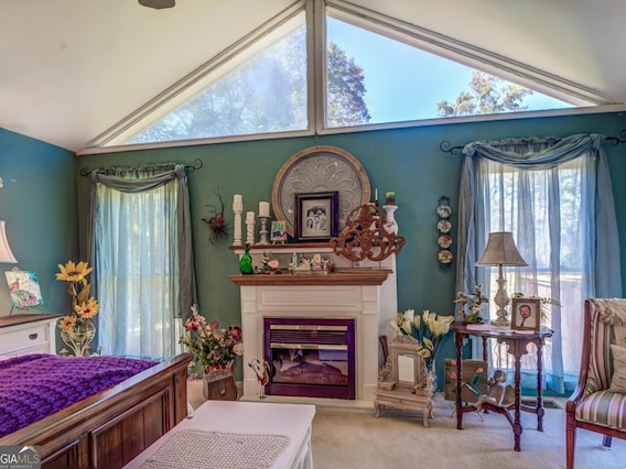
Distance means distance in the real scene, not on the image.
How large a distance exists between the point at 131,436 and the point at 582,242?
3468 mm

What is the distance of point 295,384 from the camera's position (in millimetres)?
3278

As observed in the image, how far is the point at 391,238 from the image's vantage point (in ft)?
10.5

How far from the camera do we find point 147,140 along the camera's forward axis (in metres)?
4.16

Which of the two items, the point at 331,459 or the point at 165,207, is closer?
the point at 331,459

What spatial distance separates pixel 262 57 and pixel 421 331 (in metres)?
3.12

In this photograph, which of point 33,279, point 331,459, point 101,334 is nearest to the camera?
point 331,459

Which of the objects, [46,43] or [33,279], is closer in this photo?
[46,43]

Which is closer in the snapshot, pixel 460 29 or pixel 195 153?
pixel 460 29

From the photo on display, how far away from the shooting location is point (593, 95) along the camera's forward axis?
10.3 ft

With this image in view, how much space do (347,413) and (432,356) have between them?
0.88m

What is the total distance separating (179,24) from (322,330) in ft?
9.41

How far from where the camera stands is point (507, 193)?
3295mm

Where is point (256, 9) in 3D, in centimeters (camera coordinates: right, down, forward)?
(-51, -204, 345)

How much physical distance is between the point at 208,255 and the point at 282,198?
3.28 ft

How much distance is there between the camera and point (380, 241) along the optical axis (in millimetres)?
3240

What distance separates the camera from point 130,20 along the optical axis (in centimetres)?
301

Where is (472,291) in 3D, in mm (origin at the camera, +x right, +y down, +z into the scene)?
(1390, 495, 3273)

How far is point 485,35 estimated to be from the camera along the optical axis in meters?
3.06

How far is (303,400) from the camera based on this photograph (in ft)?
10.6

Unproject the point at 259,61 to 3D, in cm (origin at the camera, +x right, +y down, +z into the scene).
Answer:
(-54, -178, 390)

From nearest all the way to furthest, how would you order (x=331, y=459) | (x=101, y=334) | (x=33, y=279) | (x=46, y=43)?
(x=331, y=459), (x=46, y=43), (x=33, y=279), (x=101, y=334)

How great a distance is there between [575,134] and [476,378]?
2216 mm
